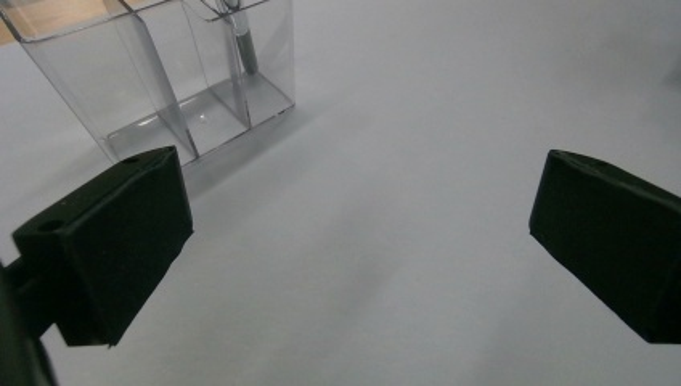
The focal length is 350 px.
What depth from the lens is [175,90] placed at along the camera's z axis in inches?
7.34

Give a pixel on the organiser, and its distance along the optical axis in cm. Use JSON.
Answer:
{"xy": [163, 89], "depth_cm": 18.2}

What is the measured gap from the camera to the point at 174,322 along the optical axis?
0.570 feet

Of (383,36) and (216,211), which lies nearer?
(216,211)

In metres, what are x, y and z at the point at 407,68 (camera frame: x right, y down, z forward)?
(0.058, -0.108, 0.302)

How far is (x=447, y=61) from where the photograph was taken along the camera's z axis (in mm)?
310

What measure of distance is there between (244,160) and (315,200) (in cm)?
5.7

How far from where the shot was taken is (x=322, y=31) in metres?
0.32

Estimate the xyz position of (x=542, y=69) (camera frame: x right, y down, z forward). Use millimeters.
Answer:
(182, -111, 312)

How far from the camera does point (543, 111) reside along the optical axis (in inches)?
11.06

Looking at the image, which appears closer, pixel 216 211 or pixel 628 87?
pixel 216 211

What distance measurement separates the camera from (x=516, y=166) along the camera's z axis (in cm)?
24.6

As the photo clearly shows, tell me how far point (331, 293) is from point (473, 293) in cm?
7.8

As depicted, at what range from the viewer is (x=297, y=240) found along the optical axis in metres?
0.20

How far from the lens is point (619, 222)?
0.220 feet

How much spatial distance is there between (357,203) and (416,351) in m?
0.09

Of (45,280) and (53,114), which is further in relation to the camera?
(53,114)

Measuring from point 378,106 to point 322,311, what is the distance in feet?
0.53
